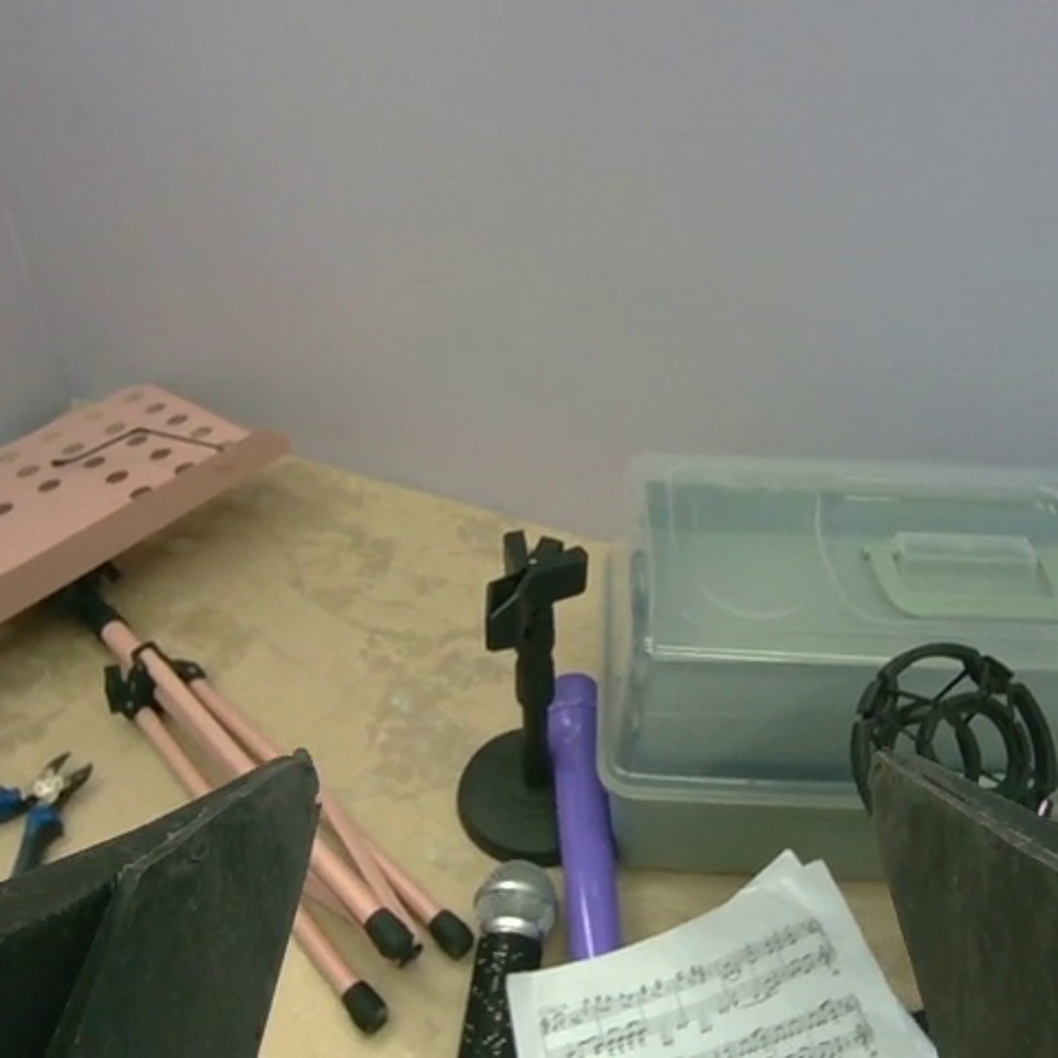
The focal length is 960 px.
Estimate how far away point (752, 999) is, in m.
0.508
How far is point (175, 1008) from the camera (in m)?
0.094
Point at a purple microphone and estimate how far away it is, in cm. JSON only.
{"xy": [594, 920], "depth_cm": 56.4}
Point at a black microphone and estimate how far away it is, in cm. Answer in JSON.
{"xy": [516, 902], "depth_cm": 56.2}
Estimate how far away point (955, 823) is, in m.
0.111
